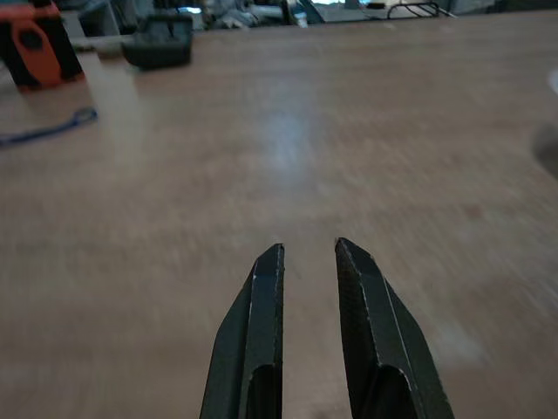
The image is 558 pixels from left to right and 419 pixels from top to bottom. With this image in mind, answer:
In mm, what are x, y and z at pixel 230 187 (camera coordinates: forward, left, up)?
(227, 34, 13)

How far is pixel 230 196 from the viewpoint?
219mm

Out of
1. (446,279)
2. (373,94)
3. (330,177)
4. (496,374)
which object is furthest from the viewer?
(373,94)

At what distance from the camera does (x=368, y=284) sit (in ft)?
0.266

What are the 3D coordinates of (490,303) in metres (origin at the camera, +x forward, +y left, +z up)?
(0.149, -0.087, -0.040)

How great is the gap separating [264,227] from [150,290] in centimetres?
6.6

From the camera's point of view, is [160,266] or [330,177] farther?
[330,177]

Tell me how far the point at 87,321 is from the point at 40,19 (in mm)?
413

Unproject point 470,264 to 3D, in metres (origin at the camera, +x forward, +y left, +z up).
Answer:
(0.168, -0.088, -0.027)

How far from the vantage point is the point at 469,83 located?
0.370 metres

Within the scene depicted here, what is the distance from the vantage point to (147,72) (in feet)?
1.489

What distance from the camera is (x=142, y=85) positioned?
41.1 centimetres

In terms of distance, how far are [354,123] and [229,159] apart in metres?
0.113

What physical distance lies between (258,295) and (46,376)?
0.107 m

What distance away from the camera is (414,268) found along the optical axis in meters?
0.167

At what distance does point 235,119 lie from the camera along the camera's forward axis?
31.7 centimetres

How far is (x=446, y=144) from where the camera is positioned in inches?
10.32

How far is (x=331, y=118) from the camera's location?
311mm

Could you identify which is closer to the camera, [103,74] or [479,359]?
[479,359]

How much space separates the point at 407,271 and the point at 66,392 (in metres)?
0.145

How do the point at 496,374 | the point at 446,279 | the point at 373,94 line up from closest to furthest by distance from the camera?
1. the point at 496,374
2. the point at 446,279
3. the point at 373,94

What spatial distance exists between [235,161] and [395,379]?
0.209 m
